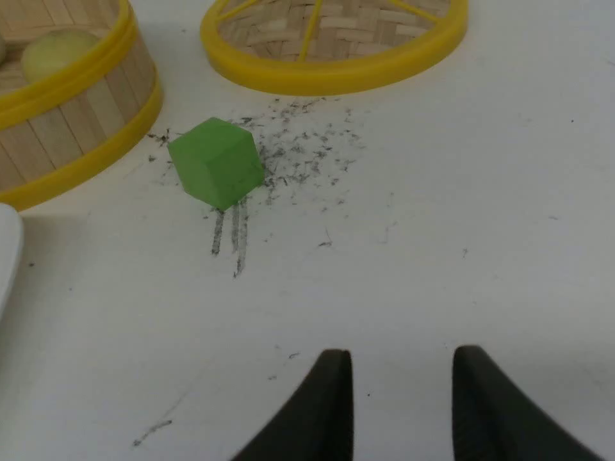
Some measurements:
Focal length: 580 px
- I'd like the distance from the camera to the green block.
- about 31.5 cm
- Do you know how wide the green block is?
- about 4.9 cm
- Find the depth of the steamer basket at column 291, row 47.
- about 43.1 cm
